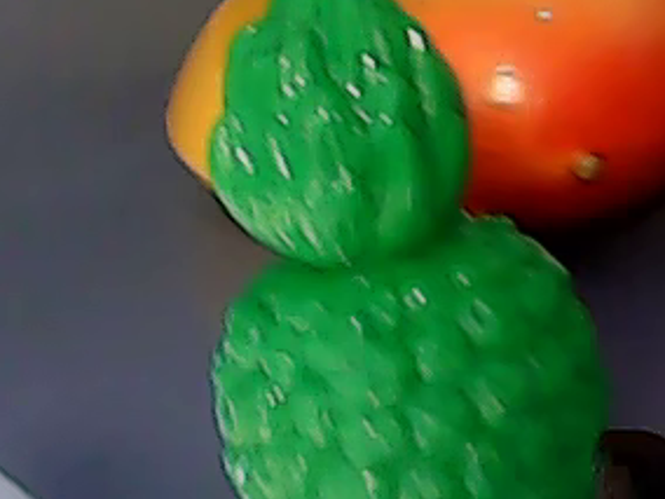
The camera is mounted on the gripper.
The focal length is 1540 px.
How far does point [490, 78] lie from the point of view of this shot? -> About 22.2 cm.
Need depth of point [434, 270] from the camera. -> About 14.7 cm.
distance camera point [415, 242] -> About 14.7 cm.
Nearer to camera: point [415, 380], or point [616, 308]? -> Point [415, 380].
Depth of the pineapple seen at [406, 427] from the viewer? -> About 14.3 cm.
